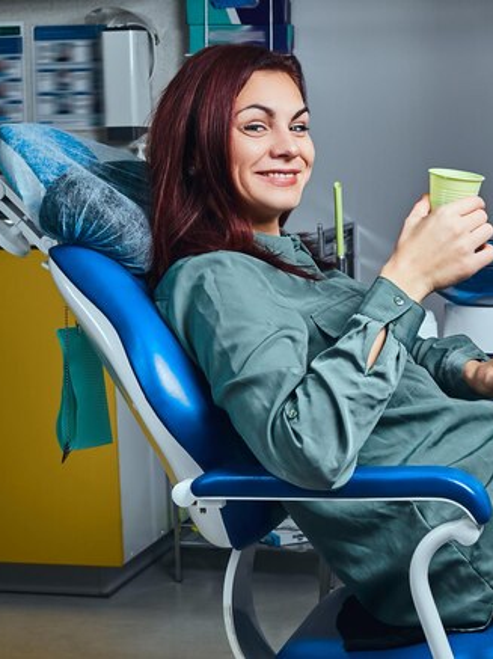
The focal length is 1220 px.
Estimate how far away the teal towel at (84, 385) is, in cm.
158.0
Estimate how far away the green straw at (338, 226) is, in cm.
189.1
